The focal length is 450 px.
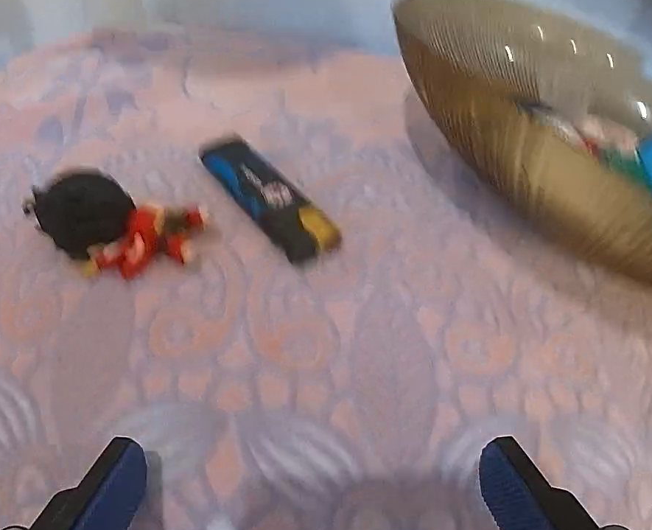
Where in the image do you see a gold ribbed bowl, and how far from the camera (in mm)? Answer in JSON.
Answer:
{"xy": [585, 208], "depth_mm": 133}

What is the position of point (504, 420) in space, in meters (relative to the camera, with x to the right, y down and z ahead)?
(0.057, 0.048, 0.129)

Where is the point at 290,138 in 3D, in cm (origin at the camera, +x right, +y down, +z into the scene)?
(-1.8, -6.5, 22.5)

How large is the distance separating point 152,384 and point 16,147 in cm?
17.9

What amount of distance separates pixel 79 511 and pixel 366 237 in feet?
0.46

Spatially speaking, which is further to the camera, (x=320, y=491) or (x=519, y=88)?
(x=519, y=88)

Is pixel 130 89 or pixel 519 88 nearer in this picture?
pixel 130 89

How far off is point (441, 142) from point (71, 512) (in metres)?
0.23

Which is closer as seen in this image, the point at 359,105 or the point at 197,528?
the point at 197,528

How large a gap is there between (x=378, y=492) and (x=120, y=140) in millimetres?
204

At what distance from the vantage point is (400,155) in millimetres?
223

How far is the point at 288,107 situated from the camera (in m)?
0.25

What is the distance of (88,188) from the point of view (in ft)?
0.49

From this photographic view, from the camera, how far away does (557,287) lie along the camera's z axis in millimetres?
172

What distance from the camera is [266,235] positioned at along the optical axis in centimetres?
17.5

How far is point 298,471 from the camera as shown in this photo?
0.11 meters

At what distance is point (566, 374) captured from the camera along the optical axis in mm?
142

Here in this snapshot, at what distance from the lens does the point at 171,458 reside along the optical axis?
112 millimetres
